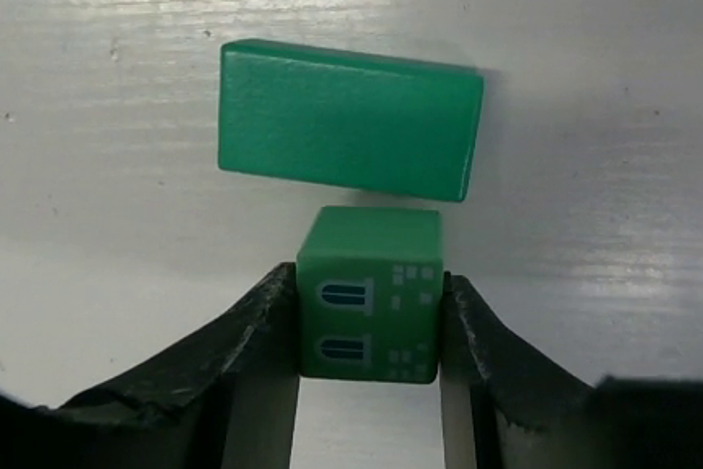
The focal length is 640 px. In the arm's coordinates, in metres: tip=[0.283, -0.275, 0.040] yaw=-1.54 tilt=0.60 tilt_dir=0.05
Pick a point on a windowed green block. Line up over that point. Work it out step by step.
Windowed green block: at (370, 280)
Going straight down, the gripper lands at: (371, 284)
Gap right in the picture: about 0.000 m
Gap up in the picture: about 0.008 m
Picture right, in the arm's axes = (cos(yaw), sin(yaw)) = (cos(-1.54), sin(-1.54)) = (0.031, -1.000)
Picture up, in the arm's axes = (-sin(yaw), cos(yaw)) = (1.000, 0.031)
Move = gap right * picture right + gap up * picture up = 0.000 * (0.031, -1.000) + 0.008 * (1.000, 0.031) = (0.008, 0.000) m
Goal = tip + move = (0.283, -0.275) + (0.008, 0.000) = (0.291, -0.275) m
Distance to move = sqrt(0.008^2 + 0.000^2) = 0.008 m
Lined up to begin with (within 0.02 m)? 0.008 < 0.02, so yes
